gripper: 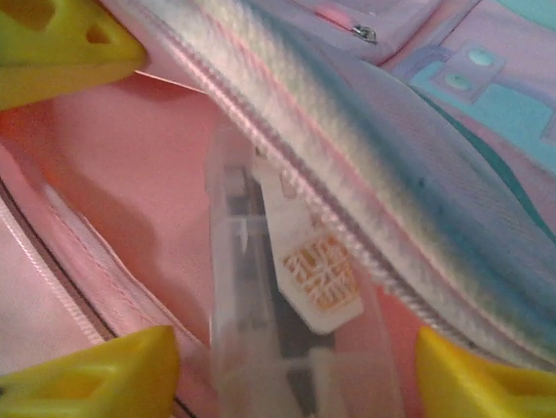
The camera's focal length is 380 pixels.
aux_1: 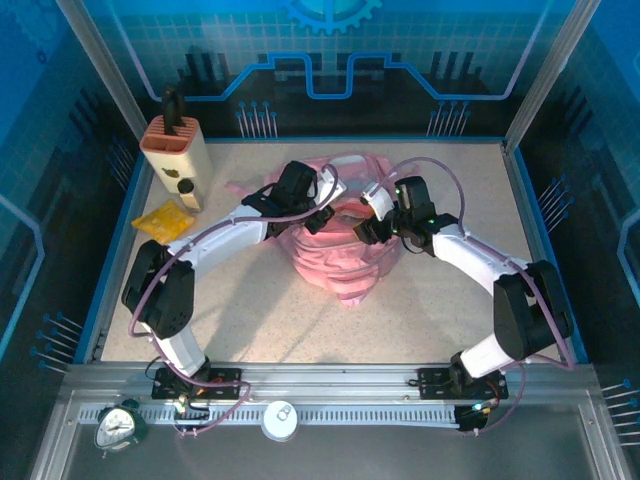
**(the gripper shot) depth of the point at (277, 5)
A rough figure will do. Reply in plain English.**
It's about 22 cm away.

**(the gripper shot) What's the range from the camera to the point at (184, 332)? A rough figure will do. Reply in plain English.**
About 12 cm from the camera.

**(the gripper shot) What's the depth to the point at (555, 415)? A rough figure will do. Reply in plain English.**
Around 6 cm.

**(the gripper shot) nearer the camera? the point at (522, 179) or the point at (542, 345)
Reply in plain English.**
Closer: the point at (542, 345)

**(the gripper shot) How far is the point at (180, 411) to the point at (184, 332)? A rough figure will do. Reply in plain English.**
~2 cm

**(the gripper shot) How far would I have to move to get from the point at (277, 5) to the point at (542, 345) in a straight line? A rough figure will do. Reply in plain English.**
Straight line: 21 cm.

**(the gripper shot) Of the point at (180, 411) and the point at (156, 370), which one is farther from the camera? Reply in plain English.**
My answer is the point at (180, 411).

